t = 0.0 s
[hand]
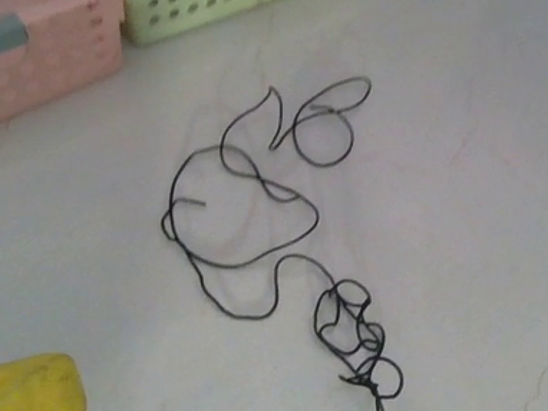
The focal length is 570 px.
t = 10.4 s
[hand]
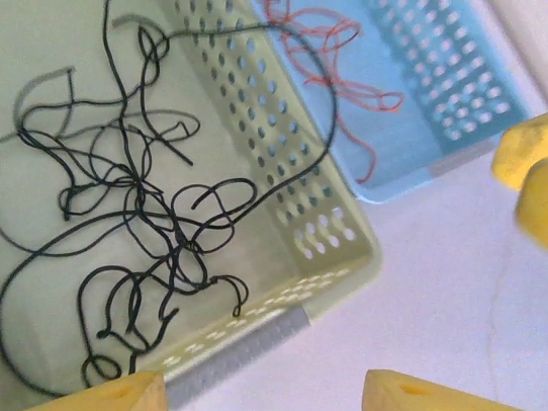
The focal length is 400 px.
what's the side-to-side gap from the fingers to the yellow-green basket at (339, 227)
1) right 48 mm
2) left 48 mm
1) right 48 mm
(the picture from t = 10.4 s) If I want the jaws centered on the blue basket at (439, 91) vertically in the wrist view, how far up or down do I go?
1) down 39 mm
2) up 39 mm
2) up 39 mm
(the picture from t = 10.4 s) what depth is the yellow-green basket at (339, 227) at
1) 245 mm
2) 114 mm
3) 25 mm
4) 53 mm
1) 245 mm
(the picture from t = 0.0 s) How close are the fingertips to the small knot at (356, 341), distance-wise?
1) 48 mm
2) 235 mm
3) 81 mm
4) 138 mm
2) 235 mm
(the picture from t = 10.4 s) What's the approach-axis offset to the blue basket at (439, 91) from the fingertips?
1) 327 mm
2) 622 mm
1) 327 mm
